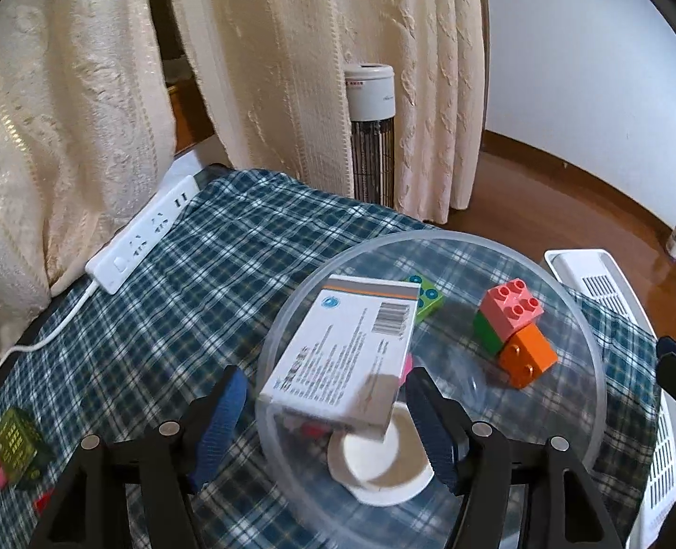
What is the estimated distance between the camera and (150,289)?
10.31 inches

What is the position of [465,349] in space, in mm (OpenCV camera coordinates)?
(91, 52, 188)

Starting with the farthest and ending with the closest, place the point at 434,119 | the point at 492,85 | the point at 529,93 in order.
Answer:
the point at 492,85 > the point at 529,93 > the point at 434,119

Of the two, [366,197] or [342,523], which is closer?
[342,523]

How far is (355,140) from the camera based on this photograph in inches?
19.56

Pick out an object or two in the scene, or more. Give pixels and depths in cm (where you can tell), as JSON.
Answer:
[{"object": "white printed box", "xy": [346, 346], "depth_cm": 14.9}, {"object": "small dark green box", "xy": [15, 440]}, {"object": "blue plaid cloth", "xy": [209, 275], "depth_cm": 26.4}, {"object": "white power strip", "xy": [143, 242], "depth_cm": 29.5}, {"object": "white slatted basket", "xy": [607, 295]}, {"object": "clear plastic bowl", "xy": [593, 353]}]

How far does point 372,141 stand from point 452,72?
648 millimetres

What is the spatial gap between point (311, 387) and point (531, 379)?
0.14 m

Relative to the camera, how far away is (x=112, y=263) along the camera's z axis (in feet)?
0.85

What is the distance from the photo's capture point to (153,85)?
0.22m

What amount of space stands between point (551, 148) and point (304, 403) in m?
2.57

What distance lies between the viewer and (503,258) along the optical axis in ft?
0.67

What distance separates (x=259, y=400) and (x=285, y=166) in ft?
1.42

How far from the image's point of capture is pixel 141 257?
0.30 metres

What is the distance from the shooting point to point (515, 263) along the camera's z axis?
199 millimetres

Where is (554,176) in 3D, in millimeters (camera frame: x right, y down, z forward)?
(1699, -796, 1730)

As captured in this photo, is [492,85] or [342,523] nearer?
[342,523]

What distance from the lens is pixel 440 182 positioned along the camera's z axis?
1159 millimetres
